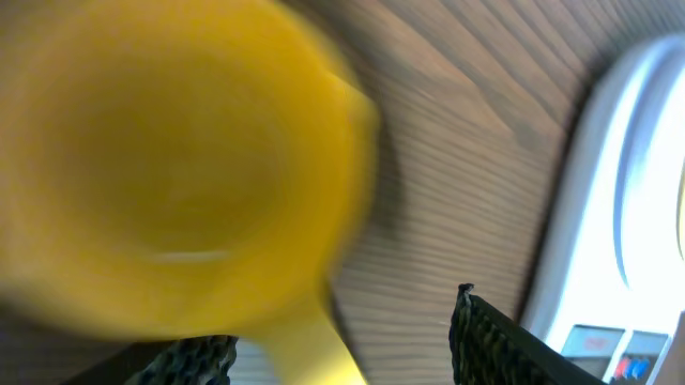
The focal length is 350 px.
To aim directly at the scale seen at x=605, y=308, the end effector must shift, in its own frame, down.
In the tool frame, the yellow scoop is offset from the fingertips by 0.038 m to the left, 0.052 m up and 0.014 m forward.
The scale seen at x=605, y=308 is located 0.152 m from the end effector's fingertips.
